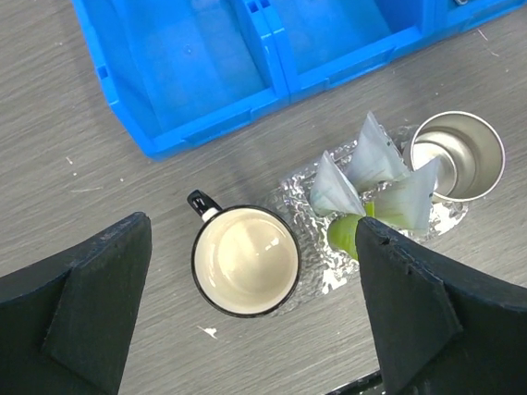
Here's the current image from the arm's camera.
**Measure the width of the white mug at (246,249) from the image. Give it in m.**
~0.086 m

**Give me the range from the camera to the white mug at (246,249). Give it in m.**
~0.328 m

